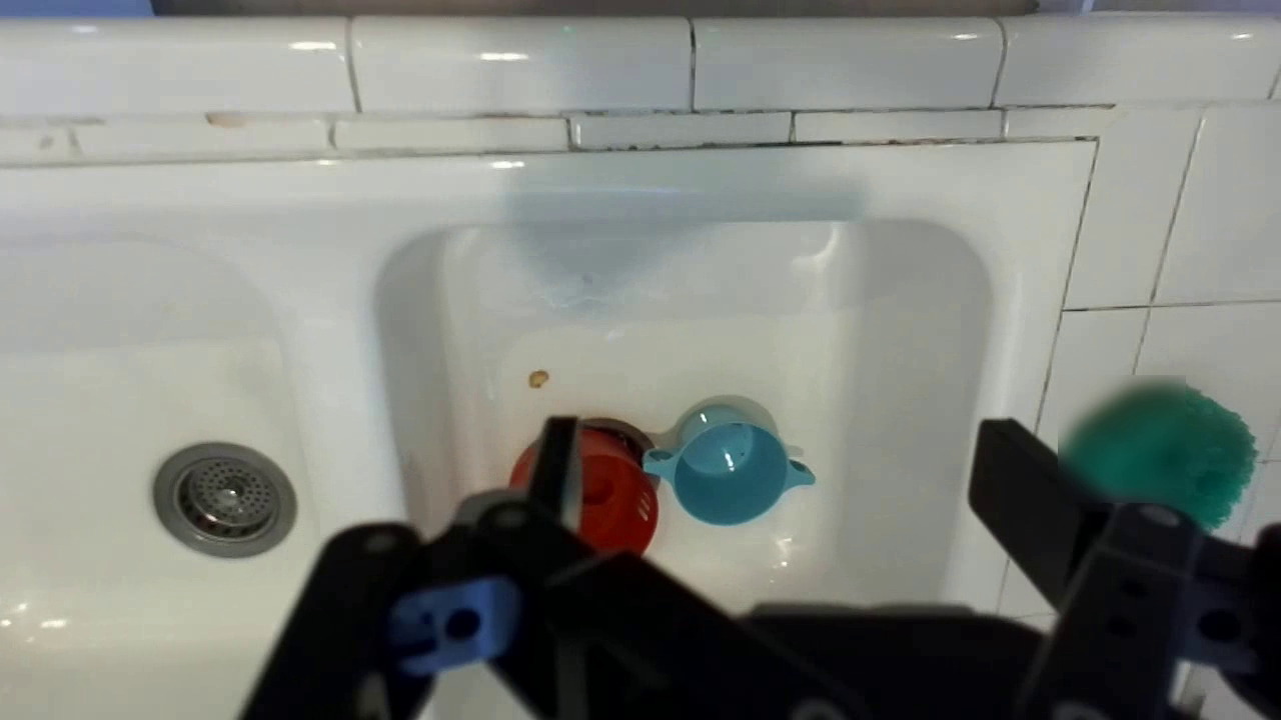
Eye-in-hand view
- Planning a pinch grasp: is the blue cup at column 732, row 473 narrower than the 4.3 cm finger gap?
- Nope.
- Is the green sponge or is the blue cup at column 732, row 473 the farther one from the camera?
- The blue cup.
- Need depth of the red cup at column 620, row 501 from the camera.
- 65.0 cm.
- Straight-line distance, the red cup at column 620, row 501 to the green sponge at column 1158, row 448?
- 39.7 cm.
